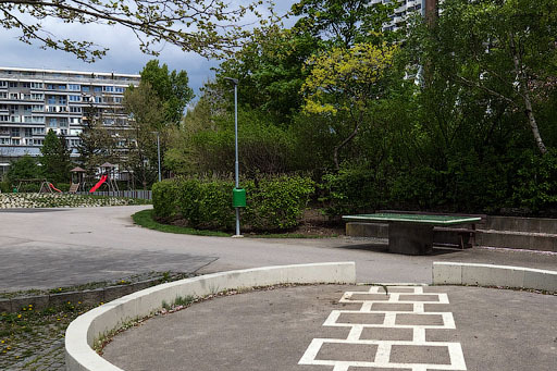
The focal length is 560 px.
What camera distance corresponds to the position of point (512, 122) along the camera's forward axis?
15757 mm

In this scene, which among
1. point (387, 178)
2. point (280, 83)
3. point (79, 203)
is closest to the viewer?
point (387, 178)

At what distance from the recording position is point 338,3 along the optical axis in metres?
30.1

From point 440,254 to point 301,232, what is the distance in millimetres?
5974

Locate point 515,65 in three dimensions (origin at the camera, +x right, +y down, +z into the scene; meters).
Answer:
(6.52, -3.26, 15.00)

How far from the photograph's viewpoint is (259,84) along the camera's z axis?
32.5 meters

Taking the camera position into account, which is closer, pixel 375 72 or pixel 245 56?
pixel 245 56

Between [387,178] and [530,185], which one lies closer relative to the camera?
[530,185]

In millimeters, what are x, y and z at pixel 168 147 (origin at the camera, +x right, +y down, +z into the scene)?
(-9129, -3058, 49762)

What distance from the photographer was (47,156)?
2738 inches

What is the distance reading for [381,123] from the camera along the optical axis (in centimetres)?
1946

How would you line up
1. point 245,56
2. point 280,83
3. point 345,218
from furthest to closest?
1. point 280,83
2. point 345,218
3. point 245,56

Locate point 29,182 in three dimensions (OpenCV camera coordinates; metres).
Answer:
(-25.95, -0.03, 63.34)

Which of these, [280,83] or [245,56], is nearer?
[245,56]

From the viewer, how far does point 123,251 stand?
47.3ft

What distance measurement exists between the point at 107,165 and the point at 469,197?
4020 centimetres

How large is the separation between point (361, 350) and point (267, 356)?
2.80 feet

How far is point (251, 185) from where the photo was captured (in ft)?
60.6

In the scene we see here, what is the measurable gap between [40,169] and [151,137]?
23.7 metres

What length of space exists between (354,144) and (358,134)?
28.8 inches

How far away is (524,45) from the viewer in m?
14.7

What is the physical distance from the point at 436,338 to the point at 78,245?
1285cm

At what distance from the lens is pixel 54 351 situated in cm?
603
